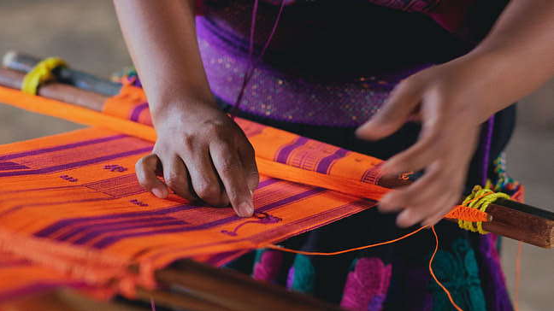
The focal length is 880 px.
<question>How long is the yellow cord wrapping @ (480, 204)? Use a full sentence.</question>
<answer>From one end to the other, the yellow cord wrapping @ (480, 204) is roughly 4.5 cm.</answer>
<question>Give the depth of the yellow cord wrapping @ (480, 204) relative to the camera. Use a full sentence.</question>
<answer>Along the camera's viewing axis, the yellow cord wrapping @ (480, 204) is 84.6 cm out.</answer>
